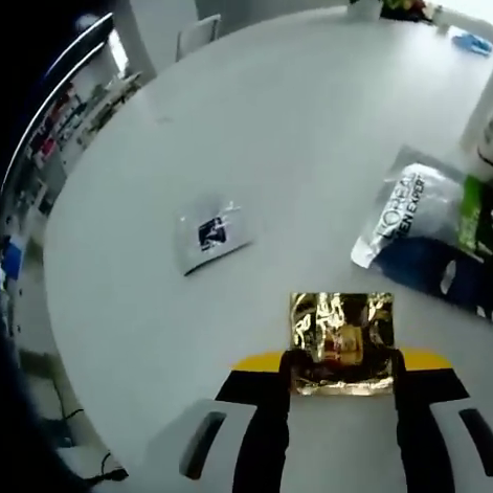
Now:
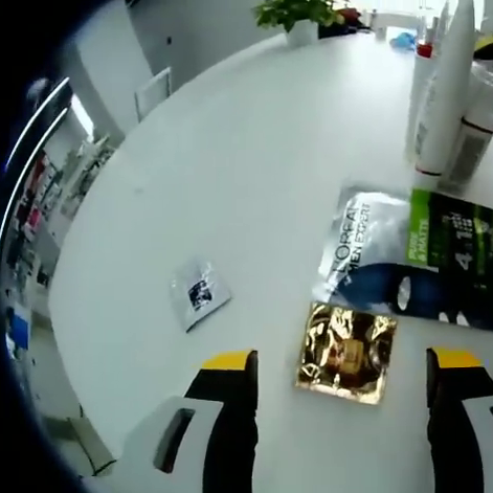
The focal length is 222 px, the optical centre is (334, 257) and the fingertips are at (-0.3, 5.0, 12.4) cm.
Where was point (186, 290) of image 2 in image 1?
[196, 226]
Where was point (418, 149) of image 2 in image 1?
[488, 137]
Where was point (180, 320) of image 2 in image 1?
[180, 261]
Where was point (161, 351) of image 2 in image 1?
[151, 293]
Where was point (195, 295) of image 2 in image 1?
[205, 233]
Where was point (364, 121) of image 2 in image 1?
[425, 101]
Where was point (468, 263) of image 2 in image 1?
out of view
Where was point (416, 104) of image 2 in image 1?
[491, 96]
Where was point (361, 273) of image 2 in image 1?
[407, 245]
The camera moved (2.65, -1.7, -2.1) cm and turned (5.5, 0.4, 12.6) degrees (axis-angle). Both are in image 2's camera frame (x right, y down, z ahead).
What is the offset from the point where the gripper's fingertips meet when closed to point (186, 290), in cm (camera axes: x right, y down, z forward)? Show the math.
Match in image 1: (196, 226)
Lens distortion: too large to triangulate
Depth: about 17.3 cm
Right of the camera: about -13.9 cm
Down from the camera: about 3.1 cm
From the fingertips = (right, down, depth) - fingertips = (-13.9, 3.1, 17.3) - (-0.3, 5.0, 12.4) = (-13.6, -1.9, 4.9) cm
Is that point where the fingertips would close? no
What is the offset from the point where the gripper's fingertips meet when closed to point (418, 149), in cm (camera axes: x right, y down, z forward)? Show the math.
Match in image 1: (488, 137)
Lens distortion: too large to triangulate
Depth: about 14.9 cm
Right of the camera: about 6.5 cm
Down from the camera: about -8.4 cm
From the fingertips = (right, down, depth) - fingertips = (6.5, -8.4, 14.9) - (-0.3, 5.0, 12.4) = (6.8, -13.4, 2.5) cm
Is that point where the fingertips would close? no
